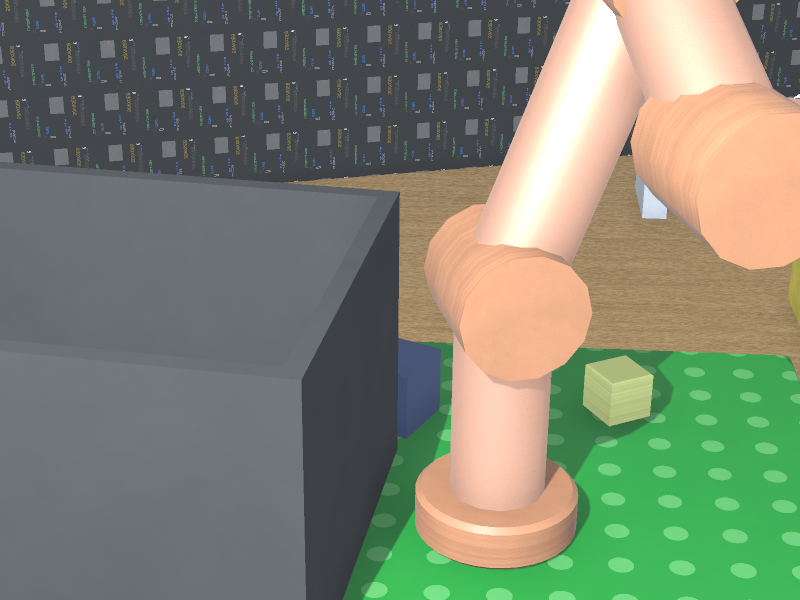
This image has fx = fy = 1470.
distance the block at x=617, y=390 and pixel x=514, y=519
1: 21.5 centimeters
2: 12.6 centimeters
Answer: 1
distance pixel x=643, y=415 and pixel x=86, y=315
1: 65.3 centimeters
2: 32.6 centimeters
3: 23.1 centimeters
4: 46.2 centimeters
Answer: 4
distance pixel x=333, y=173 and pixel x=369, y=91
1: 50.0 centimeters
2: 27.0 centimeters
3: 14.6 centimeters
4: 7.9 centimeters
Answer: 2
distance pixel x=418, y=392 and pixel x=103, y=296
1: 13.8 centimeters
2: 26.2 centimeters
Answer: 2
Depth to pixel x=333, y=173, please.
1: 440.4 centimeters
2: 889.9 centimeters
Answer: 1
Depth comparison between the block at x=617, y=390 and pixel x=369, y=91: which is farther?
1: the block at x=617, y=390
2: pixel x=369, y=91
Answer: 2
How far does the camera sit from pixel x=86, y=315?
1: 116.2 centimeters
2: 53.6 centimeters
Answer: 1
